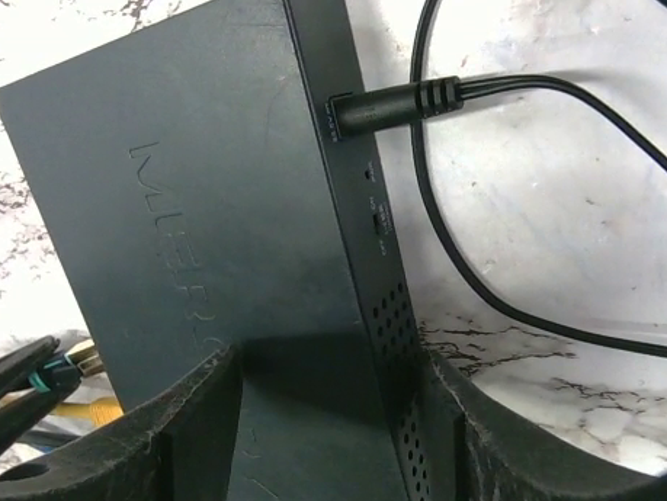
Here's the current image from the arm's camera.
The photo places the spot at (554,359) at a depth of 0.135 m.
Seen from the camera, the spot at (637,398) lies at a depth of 0.129 m.
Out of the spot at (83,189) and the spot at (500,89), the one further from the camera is the spot at (83,189).
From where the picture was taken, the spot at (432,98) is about 0.114 m away.
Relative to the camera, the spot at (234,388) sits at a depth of 0.132 m.
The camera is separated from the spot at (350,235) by 0.126 m.
